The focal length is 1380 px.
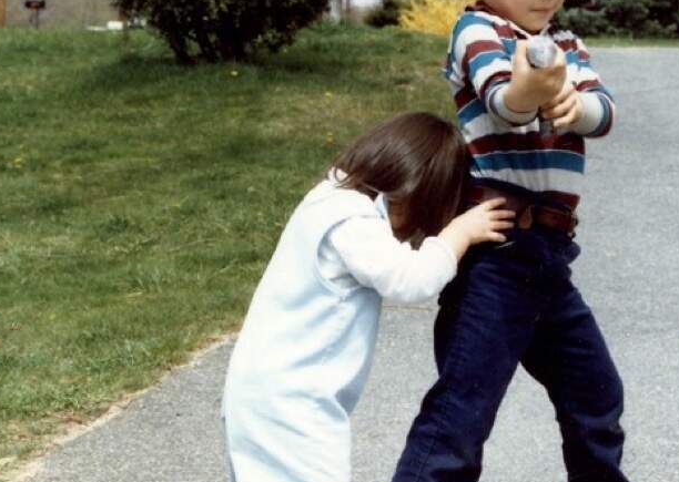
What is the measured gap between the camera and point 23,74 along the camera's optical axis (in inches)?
512

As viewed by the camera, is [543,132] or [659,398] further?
[659,398]

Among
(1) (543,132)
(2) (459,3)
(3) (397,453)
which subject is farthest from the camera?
(2) (459,3)

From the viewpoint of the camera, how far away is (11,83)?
12.6m

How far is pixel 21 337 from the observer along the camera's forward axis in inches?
226

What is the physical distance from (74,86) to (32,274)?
5421mm

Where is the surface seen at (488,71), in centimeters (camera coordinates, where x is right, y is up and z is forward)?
(29, 33, 272)

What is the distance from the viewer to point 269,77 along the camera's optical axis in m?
11.7

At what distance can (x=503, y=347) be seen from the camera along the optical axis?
115 inches

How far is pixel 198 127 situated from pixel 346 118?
1.10m

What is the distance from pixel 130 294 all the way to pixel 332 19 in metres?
9.81

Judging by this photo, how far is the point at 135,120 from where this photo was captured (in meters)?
10.9

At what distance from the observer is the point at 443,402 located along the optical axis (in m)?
2.92

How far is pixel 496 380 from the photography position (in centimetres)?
293

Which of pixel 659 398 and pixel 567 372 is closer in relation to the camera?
pixel 567 372

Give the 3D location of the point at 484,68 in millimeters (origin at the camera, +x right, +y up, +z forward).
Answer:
(287, 343, 2738)

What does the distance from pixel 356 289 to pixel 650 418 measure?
1.91 meters

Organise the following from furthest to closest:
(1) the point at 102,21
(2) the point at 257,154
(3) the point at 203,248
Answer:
(1) the point at 102,21, (2) the point at 257,154, (3) the point at 203,248

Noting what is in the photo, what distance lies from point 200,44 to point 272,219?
493cm

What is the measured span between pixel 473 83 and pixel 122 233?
5.27 m

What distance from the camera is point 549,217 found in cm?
291

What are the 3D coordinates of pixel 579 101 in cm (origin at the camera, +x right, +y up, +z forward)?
(47, 27, 270)

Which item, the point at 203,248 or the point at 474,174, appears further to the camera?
the point at 203,248
